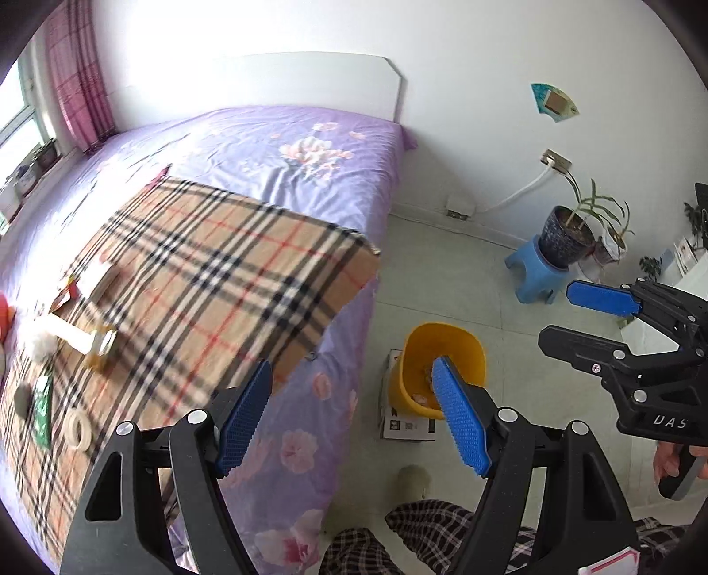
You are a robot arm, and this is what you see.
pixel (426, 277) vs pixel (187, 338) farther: Pixel (426, 277)
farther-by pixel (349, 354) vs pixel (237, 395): 0.400m
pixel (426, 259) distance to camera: 1.211m
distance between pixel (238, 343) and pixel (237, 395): 0.103m
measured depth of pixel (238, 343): 0.179m
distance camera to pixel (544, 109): 0.688m
